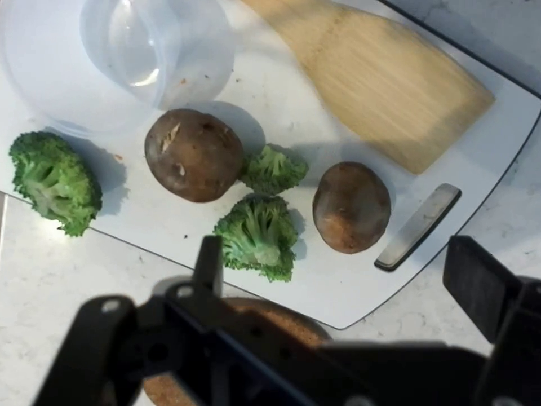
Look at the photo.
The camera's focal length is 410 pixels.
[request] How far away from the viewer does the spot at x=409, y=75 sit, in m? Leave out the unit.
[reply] 0.228
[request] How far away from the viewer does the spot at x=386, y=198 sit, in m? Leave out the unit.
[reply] 0.253
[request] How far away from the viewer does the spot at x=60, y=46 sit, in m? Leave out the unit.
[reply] 0.222
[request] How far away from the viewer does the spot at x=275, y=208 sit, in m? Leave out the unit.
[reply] 0.263
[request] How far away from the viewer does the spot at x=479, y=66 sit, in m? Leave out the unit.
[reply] 0.234
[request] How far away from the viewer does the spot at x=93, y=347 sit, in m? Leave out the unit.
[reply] 0.090
